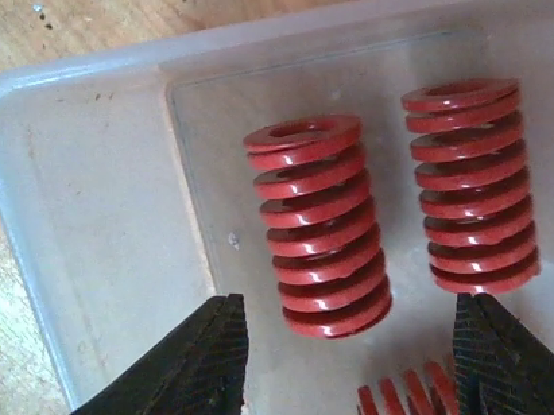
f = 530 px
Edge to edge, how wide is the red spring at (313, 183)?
2.7 centimetres

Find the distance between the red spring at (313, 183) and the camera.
11.9 centimetres

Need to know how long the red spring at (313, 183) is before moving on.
5.6 centimetres

